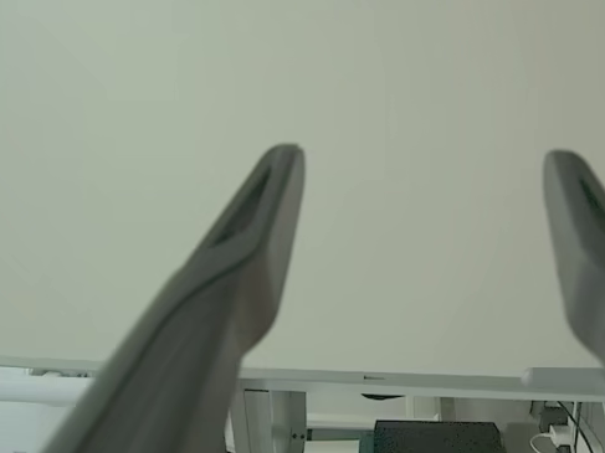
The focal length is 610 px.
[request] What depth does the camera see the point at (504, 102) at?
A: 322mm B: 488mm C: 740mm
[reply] C
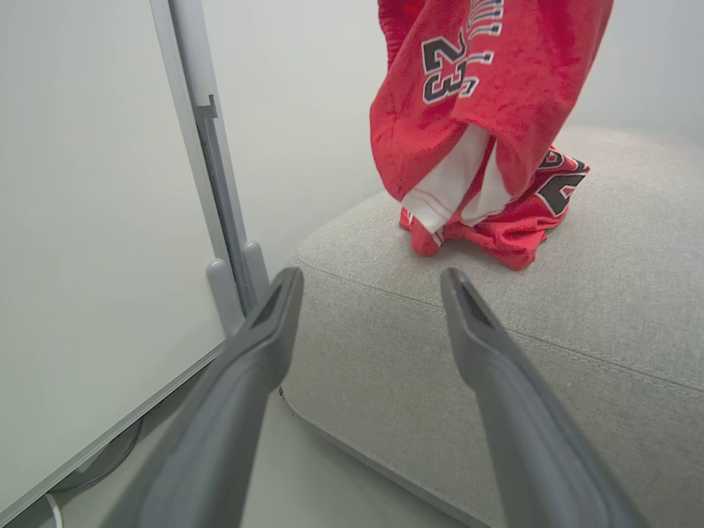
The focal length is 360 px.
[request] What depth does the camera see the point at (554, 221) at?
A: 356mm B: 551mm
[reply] A
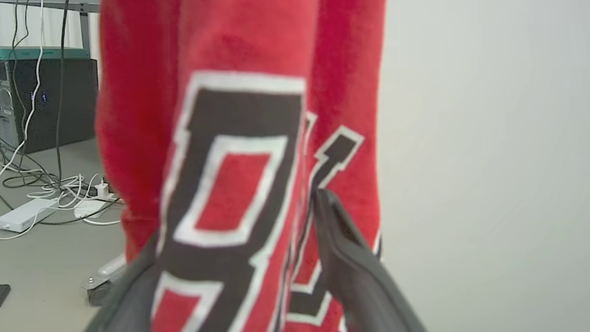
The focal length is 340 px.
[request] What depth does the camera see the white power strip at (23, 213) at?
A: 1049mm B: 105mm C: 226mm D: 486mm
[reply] A
